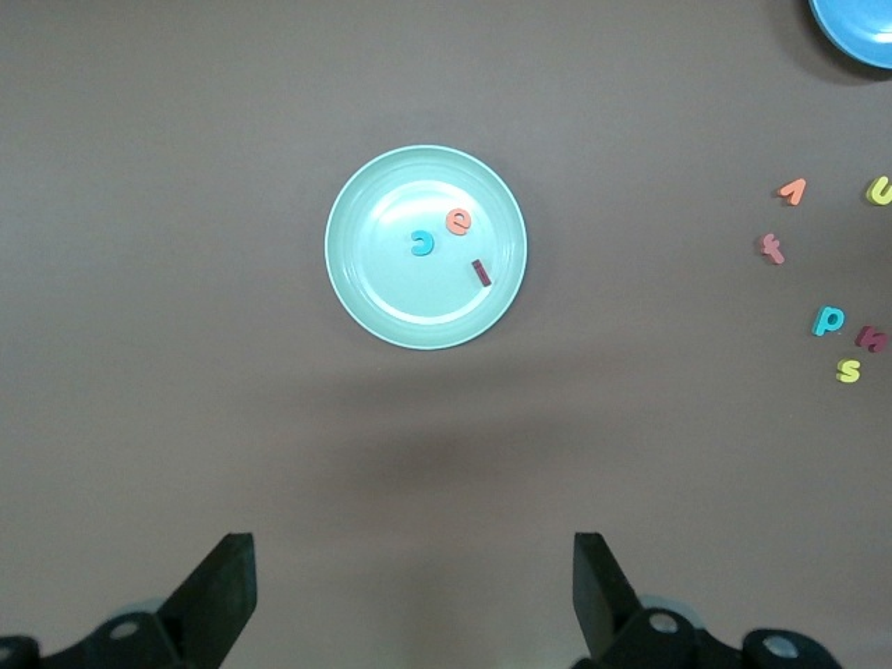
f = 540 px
**Looking at the picture, what's the actual width of the green plate, in inches?**
7.7 inches

